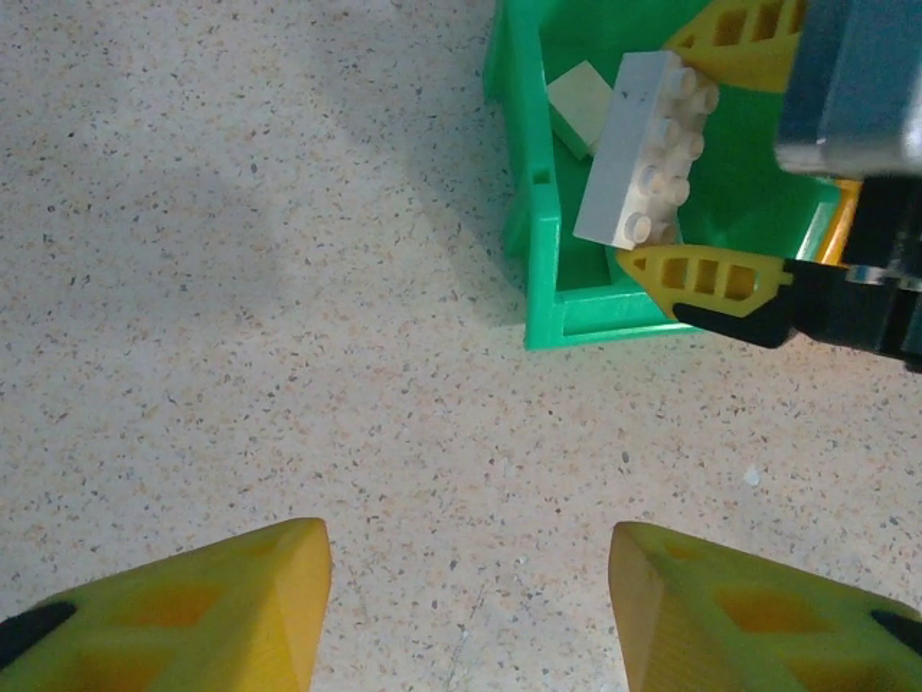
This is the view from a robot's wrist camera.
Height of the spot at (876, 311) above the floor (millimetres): 139
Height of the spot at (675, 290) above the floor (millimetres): 93
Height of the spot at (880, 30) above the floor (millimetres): 195
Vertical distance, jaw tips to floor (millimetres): 170
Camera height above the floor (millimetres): 268
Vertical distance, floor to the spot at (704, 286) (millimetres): 99
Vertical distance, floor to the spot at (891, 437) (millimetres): 0
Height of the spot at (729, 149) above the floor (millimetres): 29
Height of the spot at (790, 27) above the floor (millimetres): 140
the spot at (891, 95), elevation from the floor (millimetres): 195
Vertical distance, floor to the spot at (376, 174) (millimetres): 0
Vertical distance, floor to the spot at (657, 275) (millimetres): 90
